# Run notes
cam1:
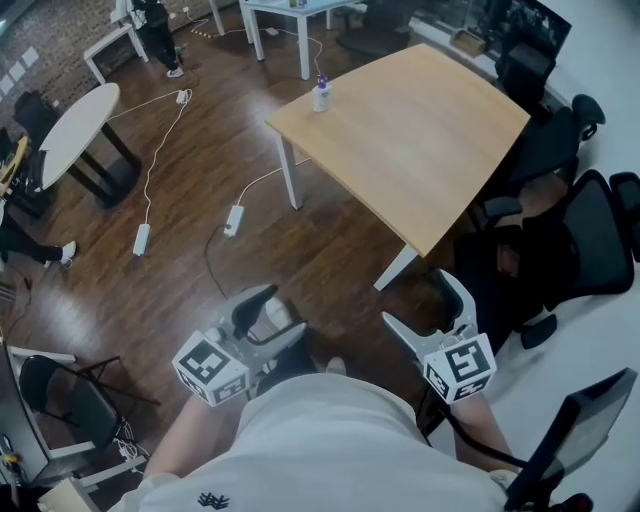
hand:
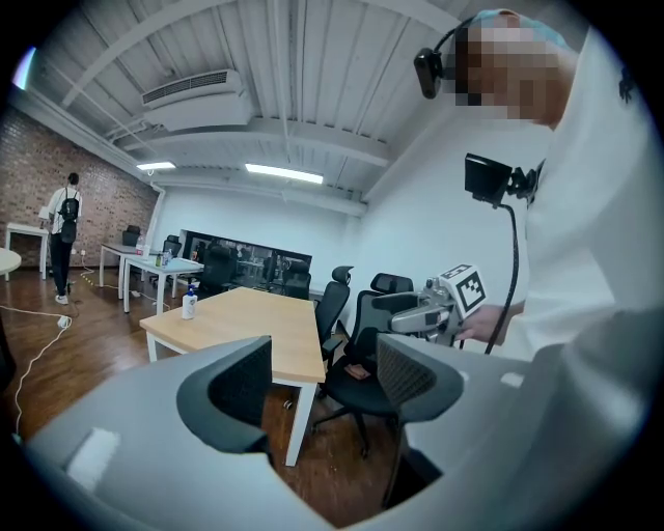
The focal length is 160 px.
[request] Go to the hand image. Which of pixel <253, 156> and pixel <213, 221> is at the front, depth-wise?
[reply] pixel <253, 156>
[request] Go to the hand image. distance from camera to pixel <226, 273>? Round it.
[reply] 1.6m
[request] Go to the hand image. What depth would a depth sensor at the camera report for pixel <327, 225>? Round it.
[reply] 2.8m
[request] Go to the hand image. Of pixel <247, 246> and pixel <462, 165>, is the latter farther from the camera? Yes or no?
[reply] no
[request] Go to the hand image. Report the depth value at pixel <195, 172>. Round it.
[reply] 2.2m
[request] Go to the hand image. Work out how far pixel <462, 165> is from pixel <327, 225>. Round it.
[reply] 2.3m
